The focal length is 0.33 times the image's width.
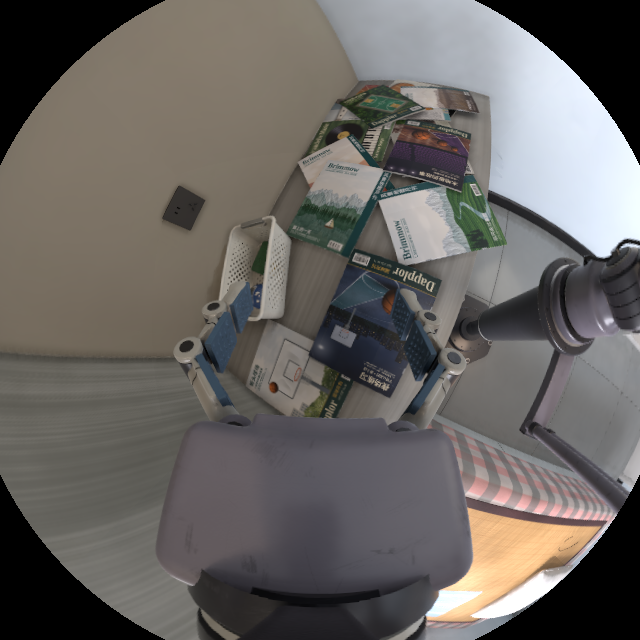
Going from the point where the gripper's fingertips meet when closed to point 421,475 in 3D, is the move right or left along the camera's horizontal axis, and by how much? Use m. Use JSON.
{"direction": "right", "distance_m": 0.022}

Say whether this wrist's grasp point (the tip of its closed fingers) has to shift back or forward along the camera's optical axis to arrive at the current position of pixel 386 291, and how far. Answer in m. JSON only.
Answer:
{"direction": "forward", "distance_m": 0.307}

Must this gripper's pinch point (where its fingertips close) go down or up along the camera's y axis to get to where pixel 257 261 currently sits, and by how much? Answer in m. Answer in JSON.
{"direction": "up", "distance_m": 0.154}

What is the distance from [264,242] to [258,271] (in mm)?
88

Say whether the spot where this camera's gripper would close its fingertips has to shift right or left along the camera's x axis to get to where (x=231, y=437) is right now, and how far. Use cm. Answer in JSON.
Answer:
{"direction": "left", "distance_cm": 2.3}

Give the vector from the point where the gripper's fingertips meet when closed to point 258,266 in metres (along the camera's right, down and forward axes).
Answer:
(-0.174, -0.138, 0.432)

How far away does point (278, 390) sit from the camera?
54.3cm

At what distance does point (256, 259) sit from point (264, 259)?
3.1cm

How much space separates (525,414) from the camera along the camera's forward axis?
0.754 m

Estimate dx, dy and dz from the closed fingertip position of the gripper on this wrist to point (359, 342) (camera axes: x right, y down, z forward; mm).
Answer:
(85, 62, 323)

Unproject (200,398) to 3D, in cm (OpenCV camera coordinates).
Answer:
(-4.9, 3.2, 7.4)

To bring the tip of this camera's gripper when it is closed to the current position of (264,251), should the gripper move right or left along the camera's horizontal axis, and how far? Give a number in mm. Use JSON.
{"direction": "left", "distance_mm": 158}

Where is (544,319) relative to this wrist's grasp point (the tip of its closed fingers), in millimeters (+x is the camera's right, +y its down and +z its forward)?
(350, 11, 63)

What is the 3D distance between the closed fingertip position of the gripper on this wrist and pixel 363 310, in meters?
0.338

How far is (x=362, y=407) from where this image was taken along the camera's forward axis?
45.7 cm

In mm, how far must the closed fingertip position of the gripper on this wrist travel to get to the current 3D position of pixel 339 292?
358

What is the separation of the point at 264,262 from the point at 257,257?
35mm

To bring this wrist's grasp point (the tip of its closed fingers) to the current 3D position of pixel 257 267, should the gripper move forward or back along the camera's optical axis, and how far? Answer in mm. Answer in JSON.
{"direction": "forward", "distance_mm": 433}

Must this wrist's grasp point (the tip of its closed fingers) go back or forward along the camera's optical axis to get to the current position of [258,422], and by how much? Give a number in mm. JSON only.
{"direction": "back", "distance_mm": 87}

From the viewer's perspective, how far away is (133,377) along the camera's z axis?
1.137 ft
